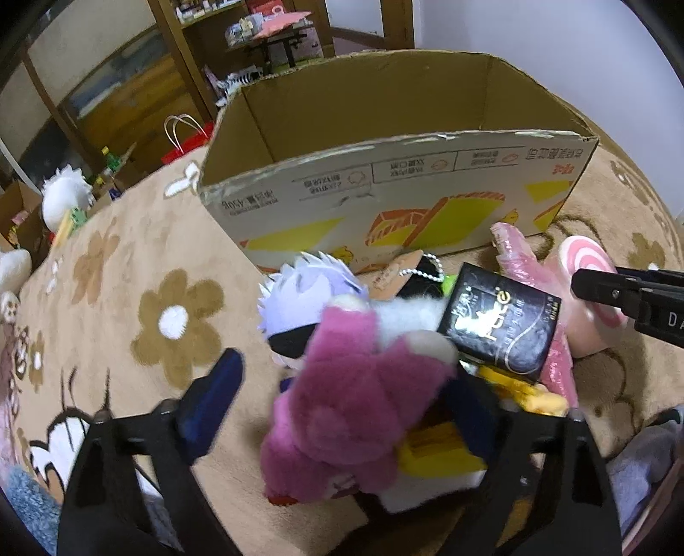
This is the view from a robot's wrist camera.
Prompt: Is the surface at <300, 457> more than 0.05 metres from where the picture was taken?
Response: Yes.

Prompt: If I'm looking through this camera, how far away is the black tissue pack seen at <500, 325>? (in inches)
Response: 4.5 inches.

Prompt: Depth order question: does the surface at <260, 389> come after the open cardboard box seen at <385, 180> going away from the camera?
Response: Yes.

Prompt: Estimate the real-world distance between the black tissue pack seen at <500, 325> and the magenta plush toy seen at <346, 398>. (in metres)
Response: 0.086 metres.

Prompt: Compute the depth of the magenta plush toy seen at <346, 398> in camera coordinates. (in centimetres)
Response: 8.6 centimetres.

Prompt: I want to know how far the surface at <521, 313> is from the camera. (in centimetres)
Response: 11.1 centimetres.

